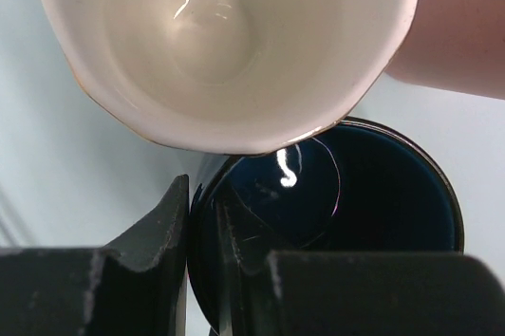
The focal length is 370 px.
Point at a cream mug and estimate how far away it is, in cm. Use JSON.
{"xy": [227, 32], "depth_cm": 18.3}
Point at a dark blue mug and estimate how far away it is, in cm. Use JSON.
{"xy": [356, 188], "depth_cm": 16.5}
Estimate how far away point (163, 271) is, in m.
0.066
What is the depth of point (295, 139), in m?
0.085
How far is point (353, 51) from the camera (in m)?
0.086
